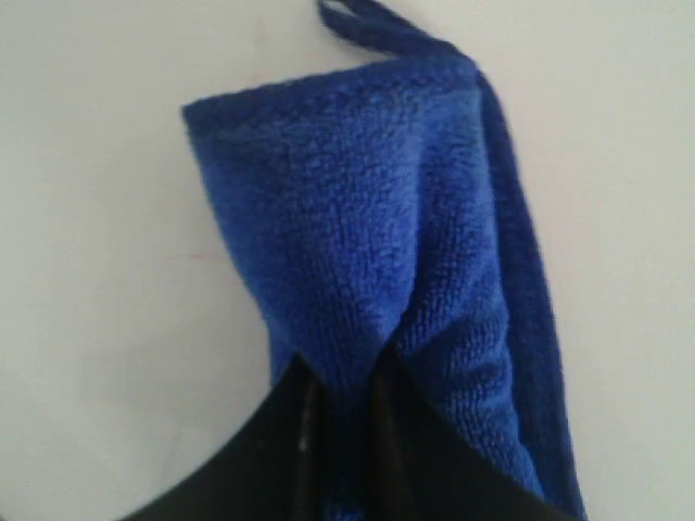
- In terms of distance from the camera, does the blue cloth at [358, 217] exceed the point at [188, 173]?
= No.
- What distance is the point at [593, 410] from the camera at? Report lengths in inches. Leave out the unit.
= 5.7
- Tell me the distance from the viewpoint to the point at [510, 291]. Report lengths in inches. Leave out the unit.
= 5.5
